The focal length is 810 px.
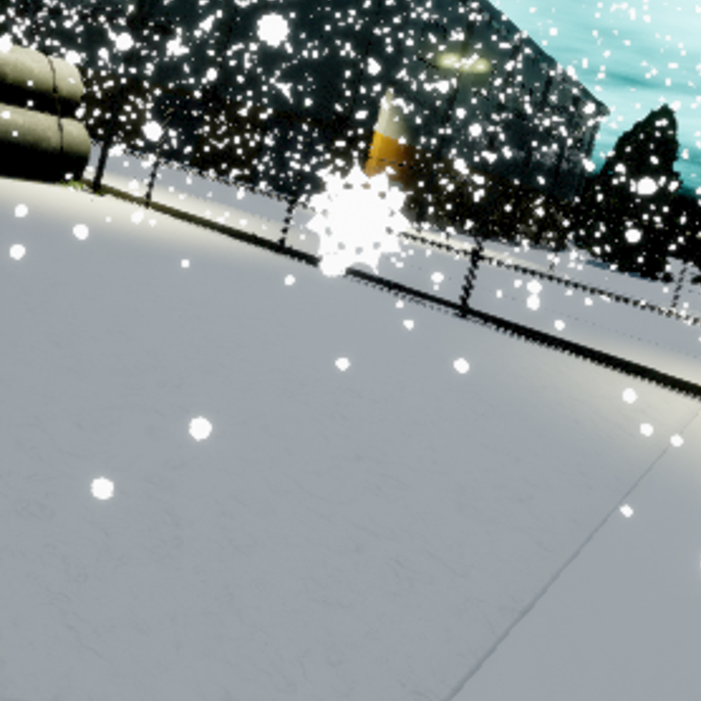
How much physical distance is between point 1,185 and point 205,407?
14265 millimetres

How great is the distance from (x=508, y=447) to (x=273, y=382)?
2.74m

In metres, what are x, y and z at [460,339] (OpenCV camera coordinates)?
(2.01, -0.36, 16.15)

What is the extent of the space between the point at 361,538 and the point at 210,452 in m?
1.47

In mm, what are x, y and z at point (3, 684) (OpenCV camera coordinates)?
(-1558, 1440, 3804)

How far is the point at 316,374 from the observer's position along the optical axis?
34.5ft

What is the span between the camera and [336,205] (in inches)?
60.2

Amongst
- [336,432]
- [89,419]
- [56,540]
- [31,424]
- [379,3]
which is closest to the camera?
[56,540]

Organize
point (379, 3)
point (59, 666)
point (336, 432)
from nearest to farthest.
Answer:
point (59, 666) < point (336, 432) < point (379, 3)

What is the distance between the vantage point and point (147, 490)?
601 centimetres

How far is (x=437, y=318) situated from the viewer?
58.5 ft

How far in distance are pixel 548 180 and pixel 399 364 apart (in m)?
71.9

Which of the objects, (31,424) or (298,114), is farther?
(298,114)

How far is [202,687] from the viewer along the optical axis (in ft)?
14.0

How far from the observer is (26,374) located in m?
7.40

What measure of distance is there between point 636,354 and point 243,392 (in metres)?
13.4

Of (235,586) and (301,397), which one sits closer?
(235,586)

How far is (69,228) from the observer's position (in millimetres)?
15894

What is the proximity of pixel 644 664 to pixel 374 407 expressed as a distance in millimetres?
4618

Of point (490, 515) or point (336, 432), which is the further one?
point (336, 432)

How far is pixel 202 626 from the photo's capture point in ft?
15.5

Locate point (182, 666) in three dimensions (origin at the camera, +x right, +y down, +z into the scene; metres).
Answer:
(-0.86, 1.51, 4.35)

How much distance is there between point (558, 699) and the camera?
4.96 m
